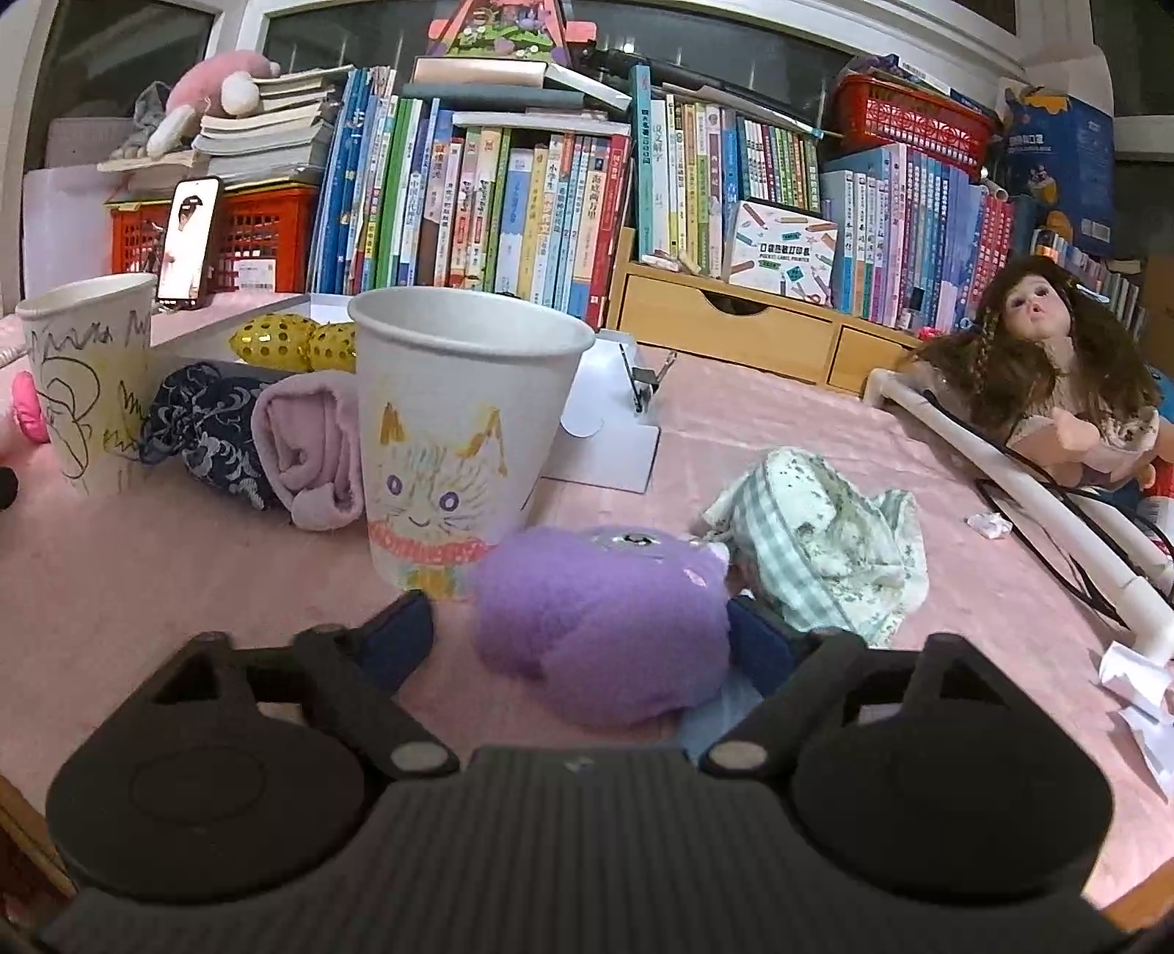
Operator: Planning a pinch grasp on the cat-drawn cup @ <467, 379>: how wide is it?
(A) 32 mm
(B) 60 mm
(C) 212 mm
(D) 112 mm
Robot: (B) 60 mm
Operator: Work out how far the cat-drawn cup @ <467, 379> is from the green-checked cloth @ <833, 555>.
(A) 48 mm
(B) 124 mm
(C) 77 mm
Robot: (B) 124 mm
